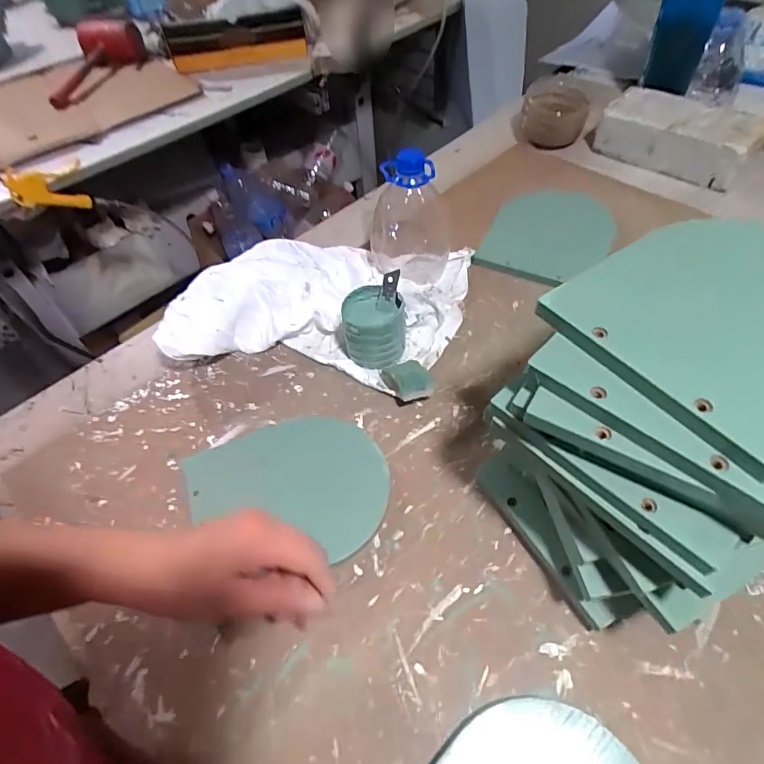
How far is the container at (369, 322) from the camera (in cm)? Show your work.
Opposite edges: (374, 285), (374, 370)
Physical size: about 9.0 cm
Apparent size = 370 - 285 = 85 px
Focal length: about 480 px
Depth = focal length * physical size / apparent size = 480 * 9.0 / 85 = 50.8 cm
